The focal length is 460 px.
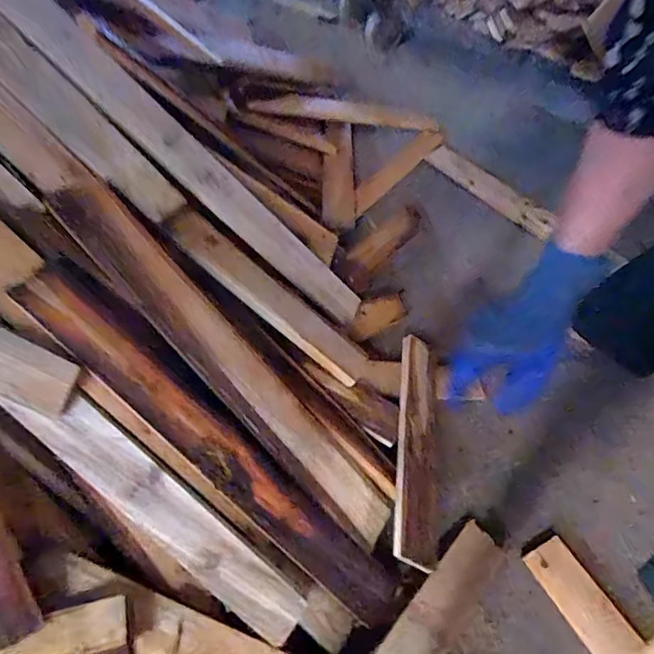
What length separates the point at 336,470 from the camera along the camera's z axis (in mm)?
498

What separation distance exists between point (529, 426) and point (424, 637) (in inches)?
12.49

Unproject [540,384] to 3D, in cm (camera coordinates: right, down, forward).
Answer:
(31.6, 8.5, 68.2)

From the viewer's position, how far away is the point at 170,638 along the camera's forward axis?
43.2 cm

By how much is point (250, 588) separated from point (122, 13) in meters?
0.863

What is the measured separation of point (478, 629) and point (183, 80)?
32.01 inches

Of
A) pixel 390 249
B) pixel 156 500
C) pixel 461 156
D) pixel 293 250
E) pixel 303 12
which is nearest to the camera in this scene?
pixel 156 500

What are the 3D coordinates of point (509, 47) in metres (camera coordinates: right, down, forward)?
(0.382, -0.586, 0.967)

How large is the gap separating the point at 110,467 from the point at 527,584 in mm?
470

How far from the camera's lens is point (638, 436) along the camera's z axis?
0.637 metres

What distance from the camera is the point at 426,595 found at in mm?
481

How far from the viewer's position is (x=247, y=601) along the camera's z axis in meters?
0.437

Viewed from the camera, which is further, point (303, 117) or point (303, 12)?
point (303, 12)

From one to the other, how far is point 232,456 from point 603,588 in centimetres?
43.3

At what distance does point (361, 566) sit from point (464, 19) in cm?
114.0

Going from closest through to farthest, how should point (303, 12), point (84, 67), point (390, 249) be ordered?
1. point (84, 67)
2. point (390, 249)
3. point (303, 12)

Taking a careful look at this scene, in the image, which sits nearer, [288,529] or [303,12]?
[288,529]

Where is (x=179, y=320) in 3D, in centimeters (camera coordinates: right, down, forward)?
(-15.7, -0.7, 49.0)

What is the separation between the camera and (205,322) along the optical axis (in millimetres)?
507

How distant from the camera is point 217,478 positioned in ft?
1.458

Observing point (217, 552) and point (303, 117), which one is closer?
point (217, 552)

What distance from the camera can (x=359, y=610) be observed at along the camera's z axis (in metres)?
0.476

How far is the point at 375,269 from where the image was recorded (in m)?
0.792
